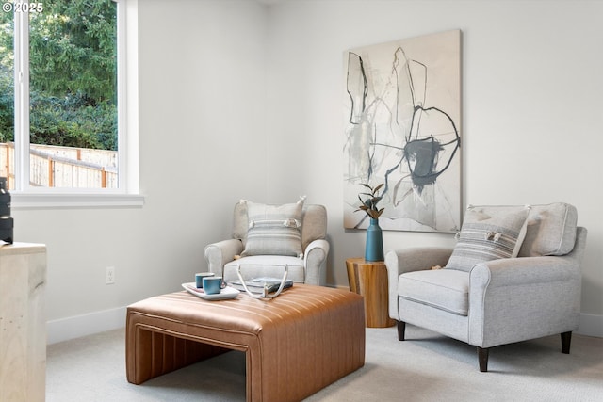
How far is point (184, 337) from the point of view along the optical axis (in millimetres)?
2322

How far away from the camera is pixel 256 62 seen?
4.85m

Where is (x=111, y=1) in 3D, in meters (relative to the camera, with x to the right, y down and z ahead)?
(-1.35, -1.42, 3.75)

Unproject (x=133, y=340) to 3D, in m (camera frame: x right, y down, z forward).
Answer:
(-0.80, 0.66, 2.50)

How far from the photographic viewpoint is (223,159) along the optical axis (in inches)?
178

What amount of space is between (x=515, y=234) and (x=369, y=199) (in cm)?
115

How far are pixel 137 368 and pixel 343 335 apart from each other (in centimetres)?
100

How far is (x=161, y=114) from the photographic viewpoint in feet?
13.0

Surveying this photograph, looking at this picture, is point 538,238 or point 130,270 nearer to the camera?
point 538,238

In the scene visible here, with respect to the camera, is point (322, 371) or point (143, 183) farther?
point (143, 183)

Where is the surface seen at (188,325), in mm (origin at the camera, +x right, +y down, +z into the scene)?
(-494, 545, 2312)

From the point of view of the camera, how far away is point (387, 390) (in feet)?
8.00

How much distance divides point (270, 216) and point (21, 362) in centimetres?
248

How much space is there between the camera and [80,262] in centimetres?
340

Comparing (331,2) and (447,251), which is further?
(331,2)

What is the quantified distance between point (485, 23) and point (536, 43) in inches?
15.7

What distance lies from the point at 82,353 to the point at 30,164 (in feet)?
3.95

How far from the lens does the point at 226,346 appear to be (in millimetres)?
2201

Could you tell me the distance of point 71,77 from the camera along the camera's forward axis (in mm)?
3484

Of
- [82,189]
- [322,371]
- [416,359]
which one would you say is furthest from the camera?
[82,189]

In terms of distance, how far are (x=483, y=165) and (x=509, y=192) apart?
0.87 feet

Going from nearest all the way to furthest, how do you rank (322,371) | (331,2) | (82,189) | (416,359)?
(322,371)
(416,359)
(82,189)
(331,2)

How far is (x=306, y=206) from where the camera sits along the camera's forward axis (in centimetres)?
428
